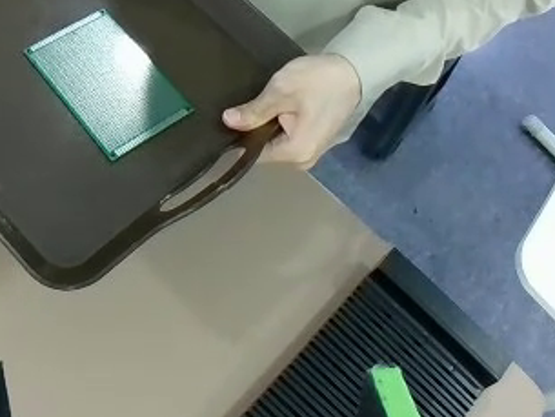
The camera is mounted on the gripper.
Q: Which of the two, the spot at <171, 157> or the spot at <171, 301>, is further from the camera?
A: The spot at <171, 301>
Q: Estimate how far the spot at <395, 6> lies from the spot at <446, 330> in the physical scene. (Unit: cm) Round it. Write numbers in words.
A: Thirty-three centimetres
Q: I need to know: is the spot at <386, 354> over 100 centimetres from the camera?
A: Nope
